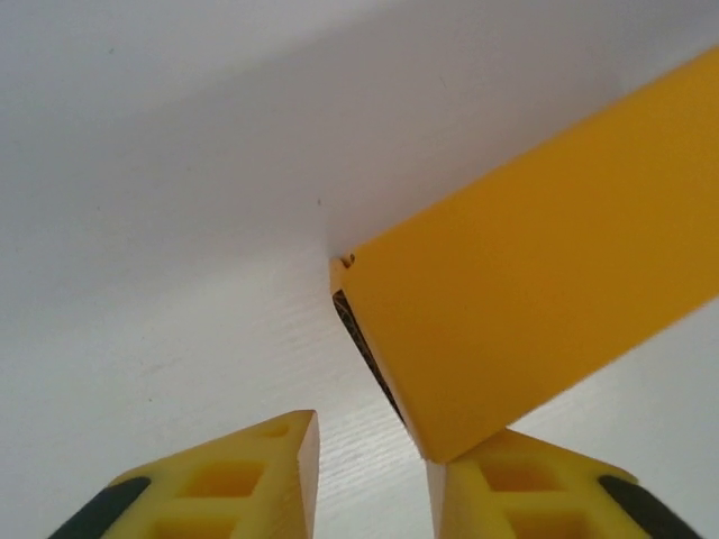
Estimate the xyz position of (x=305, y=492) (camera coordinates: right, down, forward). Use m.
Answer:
(-0.009, 0.040, 0.079)

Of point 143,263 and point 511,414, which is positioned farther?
point 143,263

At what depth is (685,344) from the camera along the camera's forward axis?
20.4 cm

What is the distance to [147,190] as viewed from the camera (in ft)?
0.579

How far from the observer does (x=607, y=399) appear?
0.202 metres

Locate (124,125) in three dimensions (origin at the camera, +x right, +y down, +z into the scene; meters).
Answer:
(-0.092, -0.057, 0.174)

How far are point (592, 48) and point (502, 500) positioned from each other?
19.9 centimetres

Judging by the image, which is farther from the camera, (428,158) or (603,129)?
(428,158)

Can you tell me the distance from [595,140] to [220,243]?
0.463 ft

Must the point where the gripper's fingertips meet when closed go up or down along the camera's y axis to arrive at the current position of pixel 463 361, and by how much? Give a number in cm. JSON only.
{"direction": "up", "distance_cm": 1.9}

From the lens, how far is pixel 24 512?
181 millimetres

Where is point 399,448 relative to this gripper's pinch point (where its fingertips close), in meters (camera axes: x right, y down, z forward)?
(0.017, 0.045, 0.102)

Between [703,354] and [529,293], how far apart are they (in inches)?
7.40

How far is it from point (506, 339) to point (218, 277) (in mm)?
135

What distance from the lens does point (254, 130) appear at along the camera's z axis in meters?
0.178

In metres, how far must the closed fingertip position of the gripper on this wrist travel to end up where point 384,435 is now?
0.108

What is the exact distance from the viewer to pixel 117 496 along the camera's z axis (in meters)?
0.060

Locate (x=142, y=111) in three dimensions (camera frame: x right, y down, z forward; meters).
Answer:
(-0.085, -0.063, 0.174)

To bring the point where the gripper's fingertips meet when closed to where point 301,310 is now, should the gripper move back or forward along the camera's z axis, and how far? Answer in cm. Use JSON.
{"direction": "forward", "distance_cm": 9.3}

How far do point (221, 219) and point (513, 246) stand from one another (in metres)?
0.132

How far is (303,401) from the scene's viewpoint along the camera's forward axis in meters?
0.189

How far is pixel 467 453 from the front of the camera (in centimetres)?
7.1

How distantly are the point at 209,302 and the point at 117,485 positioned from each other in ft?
0.403

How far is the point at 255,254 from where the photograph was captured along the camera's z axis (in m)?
0.182

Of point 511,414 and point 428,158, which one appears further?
point 428,158
